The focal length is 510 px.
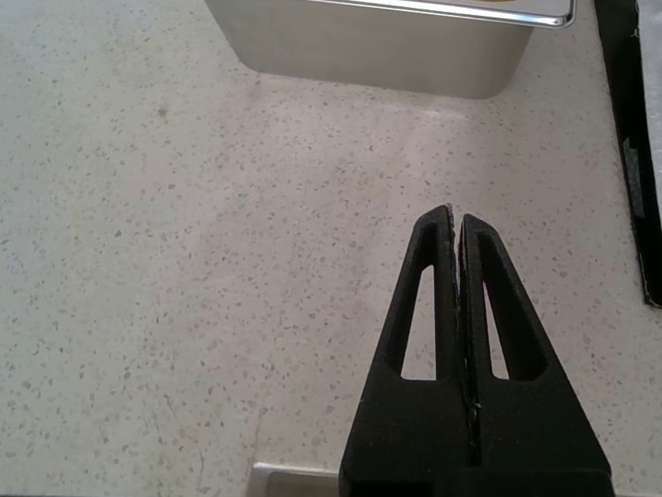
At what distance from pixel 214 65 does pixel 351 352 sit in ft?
0.751

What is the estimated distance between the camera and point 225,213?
0.313m

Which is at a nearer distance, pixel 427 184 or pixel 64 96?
pixel 427 184

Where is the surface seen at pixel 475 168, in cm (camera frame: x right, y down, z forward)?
(9.0, -4.9, 30.6)

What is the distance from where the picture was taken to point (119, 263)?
1.007 ft

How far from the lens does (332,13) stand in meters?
0.287

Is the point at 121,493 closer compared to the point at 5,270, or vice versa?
the point at 121,493

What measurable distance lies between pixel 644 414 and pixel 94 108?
0.382m

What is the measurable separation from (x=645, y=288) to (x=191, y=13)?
1.202ft

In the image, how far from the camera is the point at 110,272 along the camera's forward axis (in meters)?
0.305

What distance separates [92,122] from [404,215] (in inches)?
8.62

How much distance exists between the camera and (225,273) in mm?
295

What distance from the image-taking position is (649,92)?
31.6 centimetres

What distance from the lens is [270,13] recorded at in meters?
0.298

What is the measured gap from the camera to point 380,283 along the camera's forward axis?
0.280 m

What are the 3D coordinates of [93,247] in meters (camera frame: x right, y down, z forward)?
(-0.135, -0.001, 0.314)

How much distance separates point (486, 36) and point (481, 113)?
0.061 meters

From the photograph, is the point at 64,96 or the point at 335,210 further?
the point at 64,96

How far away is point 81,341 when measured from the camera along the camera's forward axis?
29.1 centimetres

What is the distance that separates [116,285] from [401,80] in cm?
21.2

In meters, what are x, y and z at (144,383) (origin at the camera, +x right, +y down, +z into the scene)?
(-0.094, 0.069, 0.276)
